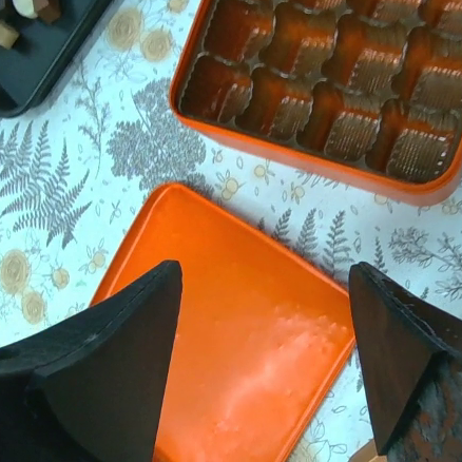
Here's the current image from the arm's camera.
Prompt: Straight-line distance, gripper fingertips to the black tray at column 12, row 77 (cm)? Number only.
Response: 40.6

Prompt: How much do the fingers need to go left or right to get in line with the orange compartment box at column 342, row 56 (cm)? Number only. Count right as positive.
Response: +4.9

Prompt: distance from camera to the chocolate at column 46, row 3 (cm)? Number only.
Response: 40.4

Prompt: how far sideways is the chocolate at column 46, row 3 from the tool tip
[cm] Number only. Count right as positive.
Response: -19.6

